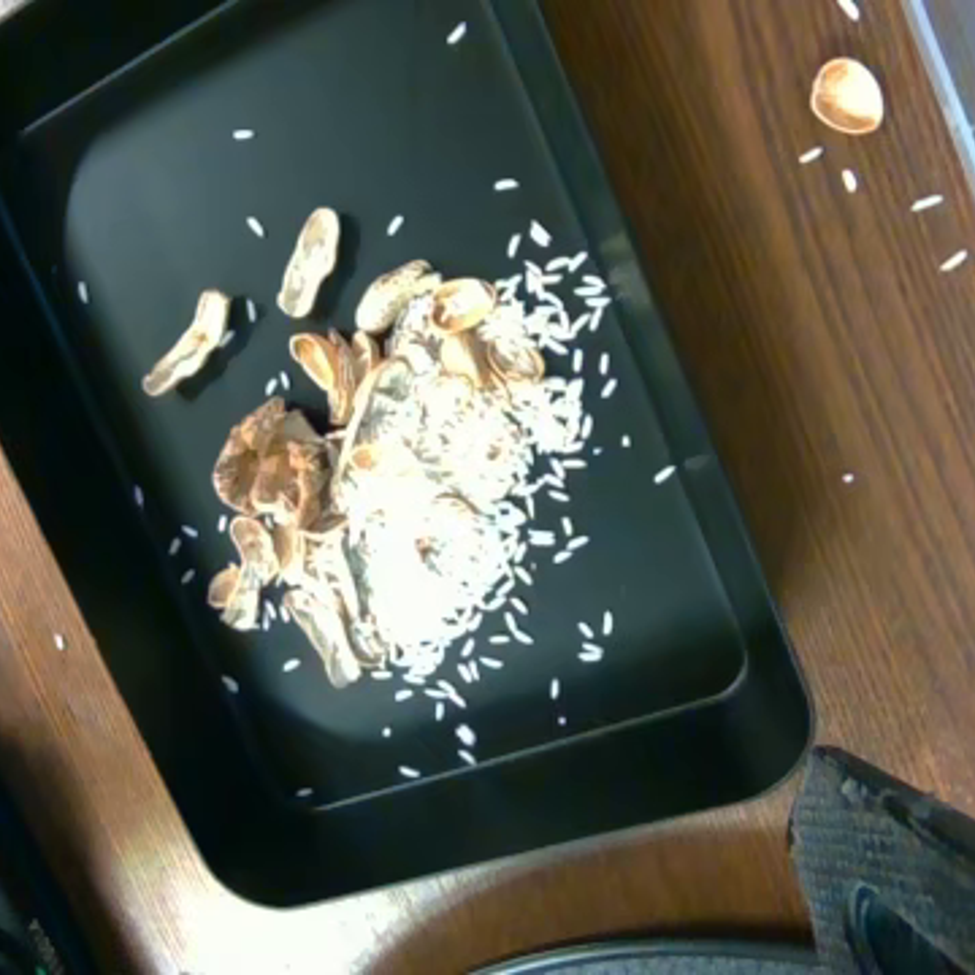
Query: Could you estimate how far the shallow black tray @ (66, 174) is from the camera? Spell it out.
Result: twenty-eight centimetres
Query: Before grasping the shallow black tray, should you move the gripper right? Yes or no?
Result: no
